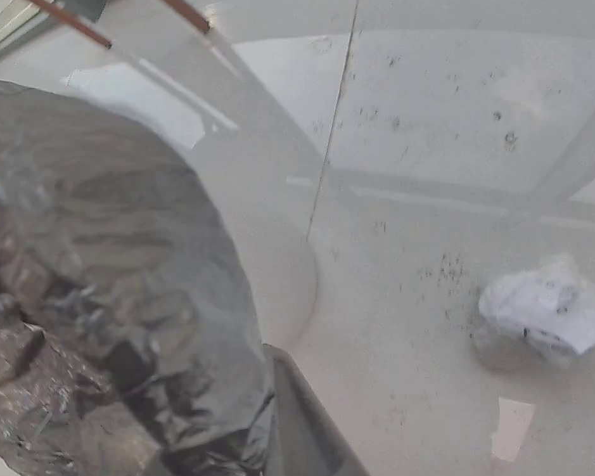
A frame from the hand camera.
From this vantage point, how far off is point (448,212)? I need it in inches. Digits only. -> 12.5
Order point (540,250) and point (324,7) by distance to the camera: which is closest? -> point (540,250)
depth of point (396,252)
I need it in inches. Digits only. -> 13.1
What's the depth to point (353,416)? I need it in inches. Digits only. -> 12.9
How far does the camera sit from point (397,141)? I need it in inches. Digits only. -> 13.6
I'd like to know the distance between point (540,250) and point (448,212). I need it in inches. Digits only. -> 3.8
